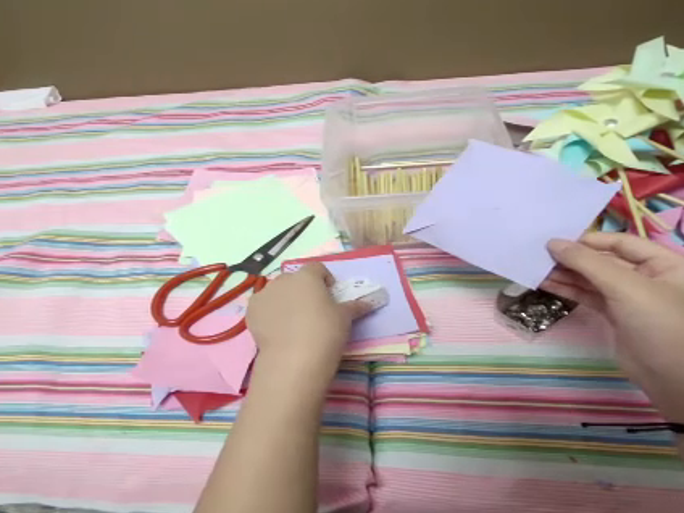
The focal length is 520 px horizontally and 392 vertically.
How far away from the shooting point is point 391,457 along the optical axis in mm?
395

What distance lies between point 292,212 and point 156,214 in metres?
0.155

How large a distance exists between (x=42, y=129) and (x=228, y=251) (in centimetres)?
48.9

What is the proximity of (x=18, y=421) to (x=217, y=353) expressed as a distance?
17.3 cm

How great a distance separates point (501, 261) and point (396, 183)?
270 millimetres

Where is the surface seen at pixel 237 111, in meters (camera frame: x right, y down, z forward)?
(-0.151, -0.279, 0.709)

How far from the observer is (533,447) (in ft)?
1.267

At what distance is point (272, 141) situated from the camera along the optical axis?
25.60 inches

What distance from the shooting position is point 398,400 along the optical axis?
0.424 m

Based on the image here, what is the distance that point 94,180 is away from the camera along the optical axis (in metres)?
0.612

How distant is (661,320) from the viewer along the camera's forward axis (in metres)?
0.281

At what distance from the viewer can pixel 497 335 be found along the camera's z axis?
448 mm

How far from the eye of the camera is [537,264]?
336 mm

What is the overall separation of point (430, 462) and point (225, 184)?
404 millimetres

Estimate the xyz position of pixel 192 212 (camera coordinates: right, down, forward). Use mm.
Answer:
(-167, -65, 552)

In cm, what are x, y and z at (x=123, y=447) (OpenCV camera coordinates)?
(-16.9, 19.3, 39.4)

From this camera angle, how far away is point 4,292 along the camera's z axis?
48.7 cm
